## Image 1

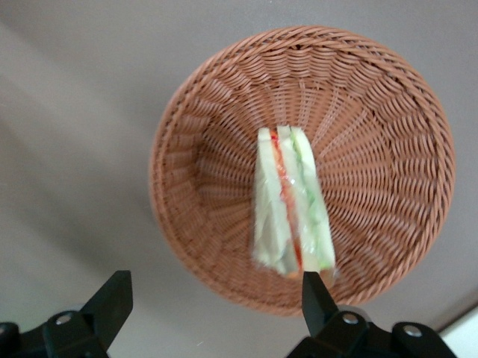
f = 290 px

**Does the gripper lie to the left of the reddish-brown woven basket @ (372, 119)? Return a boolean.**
true

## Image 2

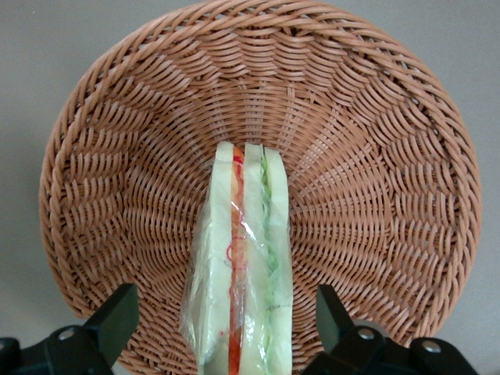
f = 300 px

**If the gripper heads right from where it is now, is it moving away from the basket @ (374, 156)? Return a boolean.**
false

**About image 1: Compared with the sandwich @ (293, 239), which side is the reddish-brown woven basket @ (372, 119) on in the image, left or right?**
right

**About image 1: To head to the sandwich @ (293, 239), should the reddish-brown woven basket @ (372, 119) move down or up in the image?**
down

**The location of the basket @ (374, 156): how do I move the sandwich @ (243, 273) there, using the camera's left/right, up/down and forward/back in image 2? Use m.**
right 0.096 m, then up 0.070 m, then forward 0.064 m

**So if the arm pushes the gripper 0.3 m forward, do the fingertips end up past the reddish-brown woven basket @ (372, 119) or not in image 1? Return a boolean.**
true

